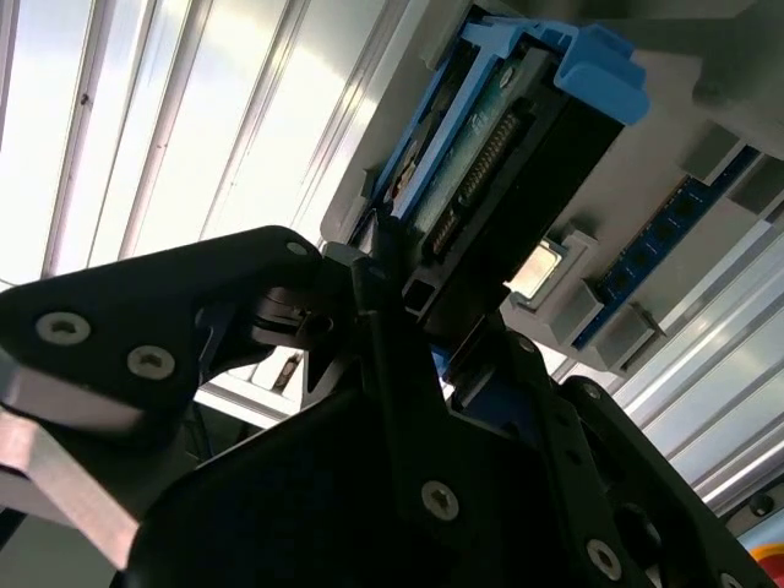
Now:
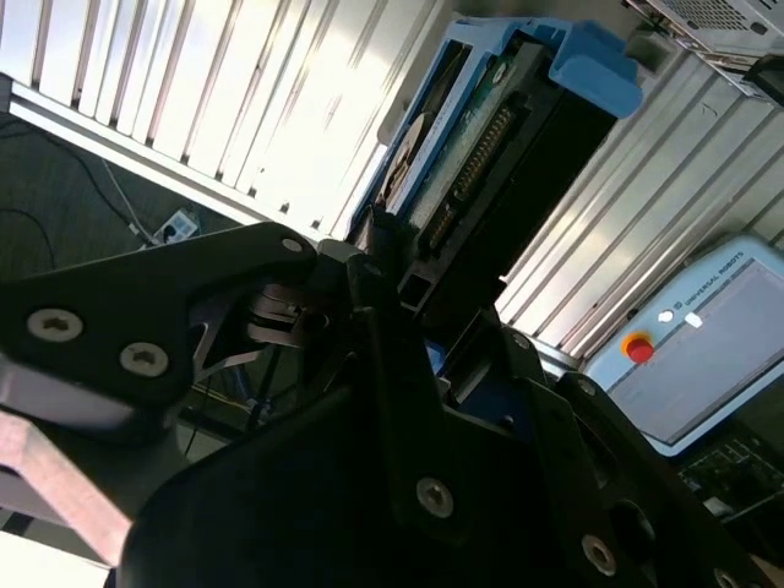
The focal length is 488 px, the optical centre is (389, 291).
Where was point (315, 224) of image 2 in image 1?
hidden
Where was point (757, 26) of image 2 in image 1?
out of view
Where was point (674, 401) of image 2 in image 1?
out of view
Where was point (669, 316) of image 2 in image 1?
out of view
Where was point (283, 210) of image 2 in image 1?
hidden
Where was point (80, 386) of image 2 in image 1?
on the gripper
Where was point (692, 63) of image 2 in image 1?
out of view
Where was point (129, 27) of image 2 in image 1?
out of view
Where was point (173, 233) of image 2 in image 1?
hidden
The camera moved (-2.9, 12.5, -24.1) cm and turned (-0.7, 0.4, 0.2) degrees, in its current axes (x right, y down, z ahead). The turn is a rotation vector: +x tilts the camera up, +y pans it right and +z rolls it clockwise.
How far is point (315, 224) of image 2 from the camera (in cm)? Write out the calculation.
Match in image 1: hidden, so can't triangulate
Depth ≈ 57.3 cm
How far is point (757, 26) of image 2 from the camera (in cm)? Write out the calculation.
Match in image 1: out of view, so can't triangulate
Depth ≈ 31.6 cm
